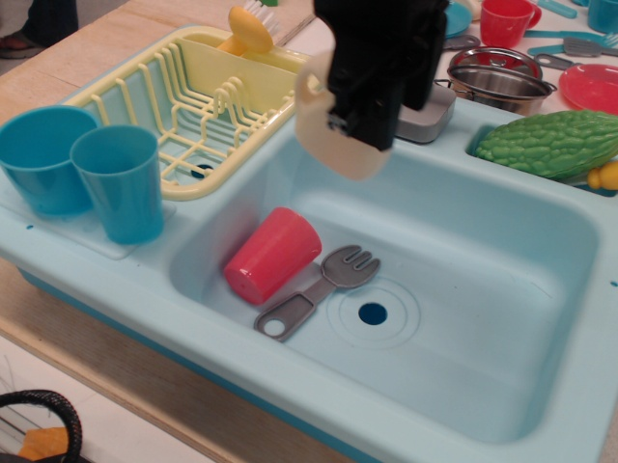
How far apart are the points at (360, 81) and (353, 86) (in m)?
0.004
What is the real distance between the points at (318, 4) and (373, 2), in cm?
3.0
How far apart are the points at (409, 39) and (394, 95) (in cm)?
2.4
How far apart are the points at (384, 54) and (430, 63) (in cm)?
5.2
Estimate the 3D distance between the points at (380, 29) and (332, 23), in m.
0.023
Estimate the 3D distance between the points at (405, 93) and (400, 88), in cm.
5.4
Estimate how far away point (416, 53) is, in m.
0.291
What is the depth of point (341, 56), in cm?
24.9
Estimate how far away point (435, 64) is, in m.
0.296
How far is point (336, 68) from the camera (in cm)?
24.5
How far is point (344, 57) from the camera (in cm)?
24.8
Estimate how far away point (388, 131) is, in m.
0.281
